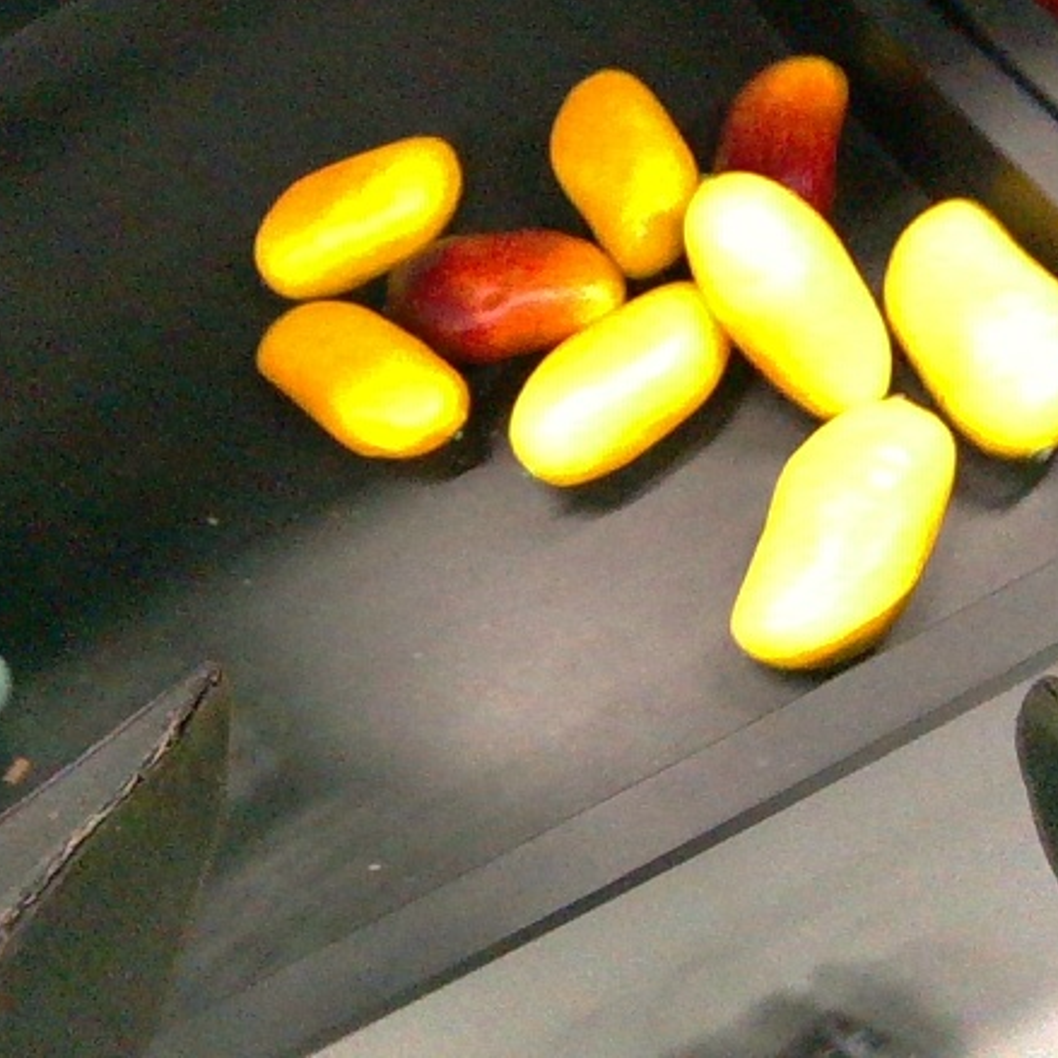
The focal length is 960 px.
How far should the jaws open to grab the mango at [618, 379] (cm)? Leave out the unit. 6
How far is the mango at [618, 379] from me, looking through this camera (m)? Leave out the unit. 0.40
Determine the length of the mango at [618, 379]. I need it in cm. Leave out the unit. 10
